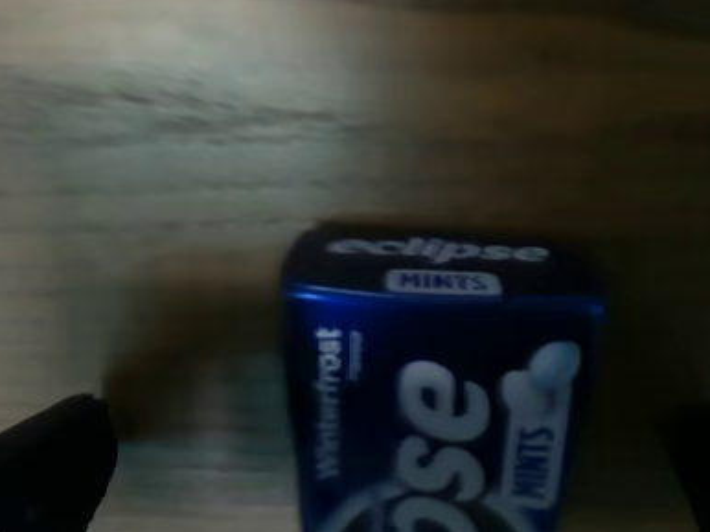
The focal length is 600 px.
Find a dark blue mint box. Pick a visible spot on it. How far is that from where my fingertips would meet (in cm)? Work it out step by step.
Where the fingertips would meet: at (403, 401), depth ≈ 9.9 cm
Dark blue mint box: at (444, 321), depth ≈ 7.2 cm
Forward = object depth - fingertip depth = 7.2 - 9.9 = -2.7 cm
Right of the fingertips ≈ 0.5 cm
Down from the fingertips ≈ -1.8 cm
Straight-line distance = √(forward² + right² + down²) = √((-2.7)² + 0.5² + (-1.8)²) = 3.3 cm
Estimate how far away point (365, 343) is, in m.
0.073
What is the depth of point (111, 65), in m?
0.082
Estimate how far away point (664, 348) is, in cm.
9.4
